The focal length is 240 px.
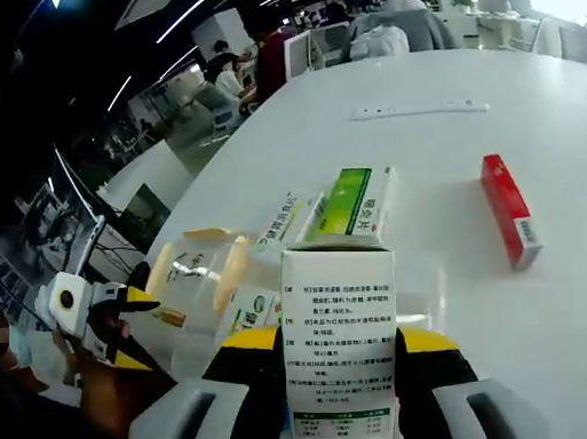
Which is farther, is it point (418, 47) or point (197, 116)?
point (197, 116)

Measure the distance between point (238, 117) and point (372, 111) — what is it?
2057 millimetres

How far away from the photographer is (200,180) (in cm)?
65.3

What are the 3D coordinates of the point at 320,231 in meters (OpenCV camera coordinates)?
(0.032, 0.014, 0.281)

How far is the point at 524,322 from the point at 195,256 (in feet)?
1.50

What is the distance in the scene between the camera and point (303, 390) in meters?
0.08

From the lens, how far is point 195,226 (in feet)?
1.62

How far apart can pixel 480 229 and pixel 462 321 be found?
0.11 m

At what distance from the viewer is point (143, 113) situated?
14.439 feet

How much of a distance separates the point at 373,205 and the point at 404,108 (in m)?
0.32

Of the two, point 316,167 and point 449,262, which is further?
point 316,167

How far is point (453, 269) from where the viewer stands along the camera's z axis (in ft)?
0.67

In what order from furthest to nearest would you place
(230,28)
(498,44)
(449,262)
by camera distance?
(230,28) → (498,44) → (449,262)

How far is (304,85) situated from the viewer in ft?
2.82

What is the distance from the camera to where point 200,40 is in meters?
3.90

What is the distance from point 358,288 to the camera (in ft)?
0.32

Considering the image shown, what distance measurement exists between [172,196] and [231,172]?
5.304ft

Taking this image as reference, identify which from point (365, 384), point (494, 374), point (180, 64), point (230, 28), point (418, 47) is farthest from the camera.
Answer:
point (180, 64)

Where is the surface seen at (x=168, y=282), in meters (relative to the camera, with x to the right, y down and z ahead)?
(-0.228, 0.110, 0.384)

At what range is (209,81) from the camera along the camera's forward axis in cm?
225.1

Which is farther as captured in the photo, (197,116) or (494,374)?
(197,116)

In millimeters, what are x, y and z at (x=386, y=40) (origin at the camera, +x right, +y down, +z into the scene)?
(382, -839, 838)

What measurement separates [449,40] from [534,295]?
4.092 feet
